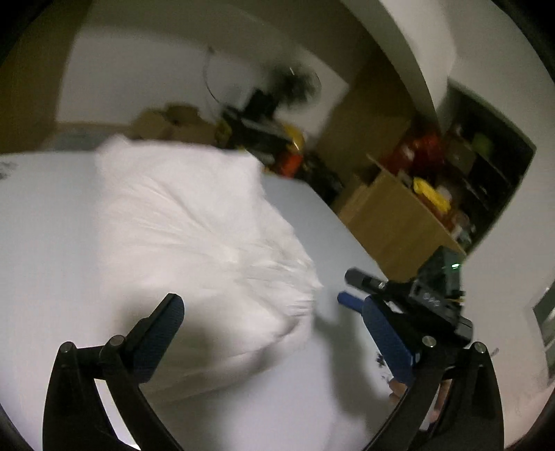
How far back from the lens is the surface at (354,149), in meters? Around 1.887 meters
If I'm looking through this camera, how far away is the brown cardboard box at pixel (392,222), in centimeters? Around 140.2 centimeters
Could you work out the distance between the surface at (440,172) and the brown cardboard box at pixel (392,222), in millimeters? Around 644 millimeters
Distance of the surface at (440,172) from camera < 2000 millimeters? Yes
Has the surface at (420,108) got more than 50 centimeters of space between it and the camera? Yes
